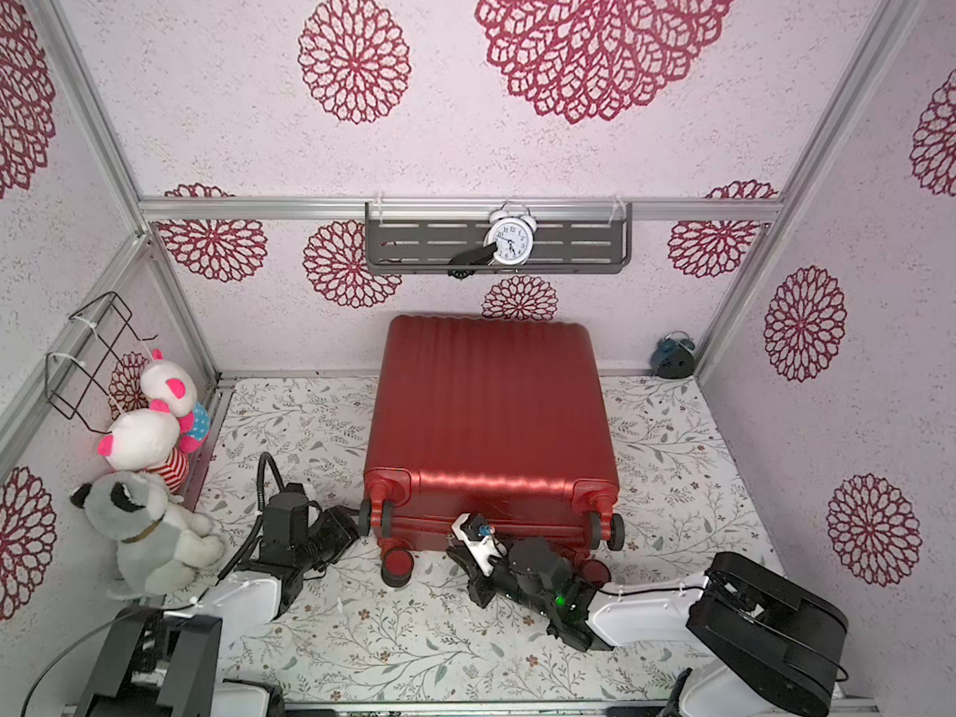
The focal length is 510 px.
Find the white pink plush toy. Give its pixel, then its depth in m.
(170, 388), 0.935 m
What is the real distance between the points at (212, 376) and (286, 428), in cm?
27.3
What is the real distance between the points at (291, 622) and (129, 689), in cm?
43.3
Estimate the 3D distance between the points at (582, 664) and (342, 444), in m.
0.625
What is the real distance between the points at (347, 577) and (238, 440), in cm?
41.3
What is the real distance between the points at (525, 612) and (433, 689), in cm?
19.9
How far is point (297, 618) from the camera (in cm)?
87.4
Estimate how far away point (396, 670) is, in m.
0.822
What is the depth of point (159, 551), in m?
0.853
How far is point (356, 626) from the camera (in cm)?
86.4
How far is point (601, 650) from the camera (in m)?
0.660
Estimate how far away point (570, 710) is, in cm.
78.8
